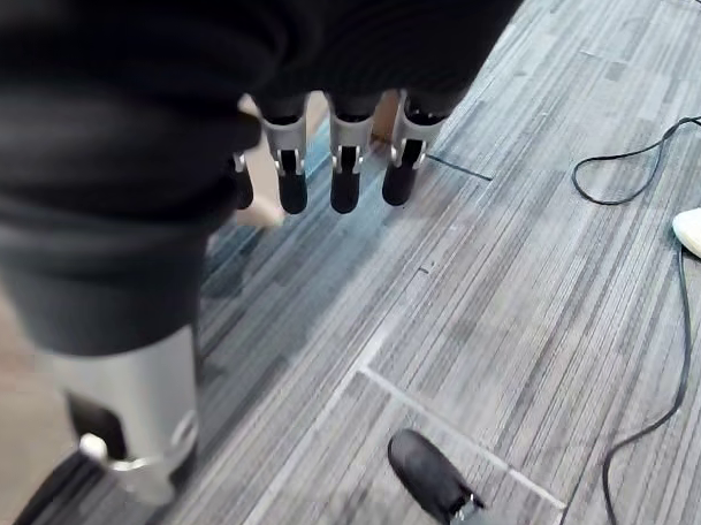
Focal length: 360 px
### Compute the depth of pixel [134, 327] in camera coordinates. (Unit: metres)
About 0.06 metres

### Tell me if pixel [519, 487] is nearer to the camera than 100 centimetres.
Yes

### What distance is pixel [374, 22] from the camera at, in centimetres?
About 7 centimetres

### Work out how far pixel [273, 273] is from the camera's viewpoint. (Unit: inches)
About 29 inches

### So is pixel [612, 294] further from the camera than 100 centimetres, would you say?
No

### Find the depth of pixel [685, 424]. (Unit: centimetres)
About 60 centimetres

